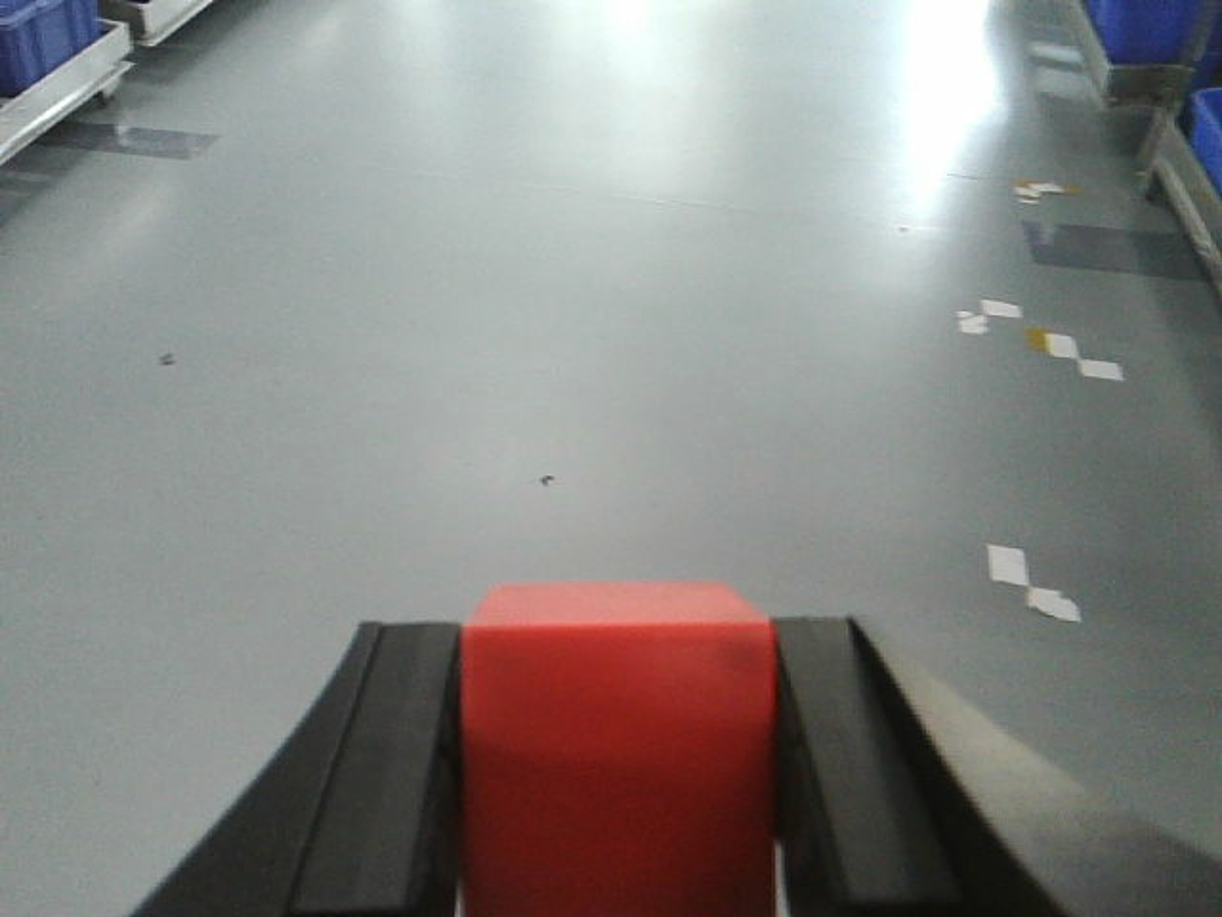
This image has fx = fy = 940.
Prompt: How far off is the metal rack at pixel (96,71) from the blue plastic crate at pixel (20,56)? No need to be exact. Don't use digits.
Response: twenty-six centimetres

